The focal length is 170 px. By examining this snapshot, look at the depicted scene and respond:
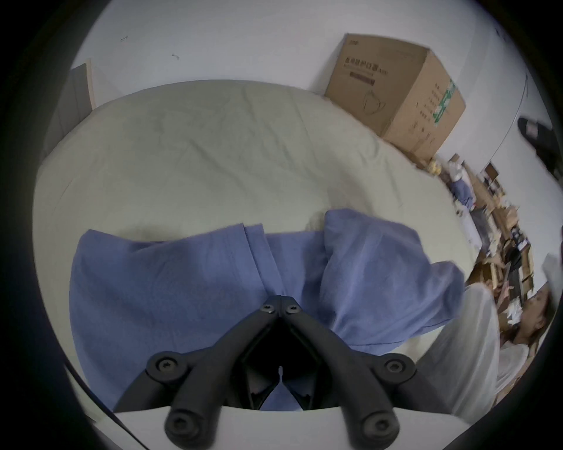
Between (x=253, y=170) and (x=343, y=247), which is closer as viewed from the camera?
(x=343, y=247)

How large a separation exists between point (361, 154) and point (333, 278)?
0.360m

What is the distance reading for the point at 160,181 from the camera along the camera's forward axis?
0.583 ft

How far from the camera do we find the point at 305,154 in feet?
0.935

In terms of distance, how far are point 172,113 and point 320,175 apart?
0.393 m

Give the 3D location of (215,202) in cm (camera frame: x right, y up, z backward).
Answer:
(-7.7, 2.7, -18.2)

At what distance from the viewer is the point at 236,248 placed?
0.144m

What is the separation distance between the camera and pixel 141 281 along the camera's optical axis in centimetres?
10.6

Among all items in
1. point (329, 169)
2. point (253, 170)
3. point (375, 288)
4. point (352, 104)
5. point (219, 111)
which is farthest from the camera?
point (352, 104)

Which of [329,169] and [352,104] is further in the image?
[352,104]

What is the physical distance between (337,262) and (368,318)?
0.208 ft

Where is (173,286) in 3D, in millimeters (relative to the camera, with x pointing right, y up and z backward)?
(-92, -52, -115)

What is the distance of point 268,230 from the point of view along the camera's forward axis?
7.07 inches

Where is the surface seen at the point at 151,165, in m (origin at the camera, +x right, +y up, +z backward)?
(-0.198, 0.092, -0.189)

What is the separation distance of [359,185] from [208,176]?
25.0cm

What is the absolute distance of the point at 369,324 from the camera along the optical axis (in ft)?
0.405

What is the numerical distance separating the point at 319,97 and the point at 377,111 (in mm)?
365

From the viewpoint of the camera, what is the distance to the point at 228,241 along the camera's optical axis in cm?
14.5

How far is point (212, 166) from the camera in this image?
0.212 meters

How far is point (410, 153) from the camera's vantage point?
638 mm

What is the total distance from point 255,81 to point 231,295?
3.486 ft

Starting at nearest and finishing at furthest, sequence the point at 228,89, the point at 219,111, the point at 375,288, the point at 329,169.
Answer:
the point at 375,288, the point at 329,169, the point at 219,111, the point at 228,89

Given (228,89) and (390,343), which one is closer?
(390,343)
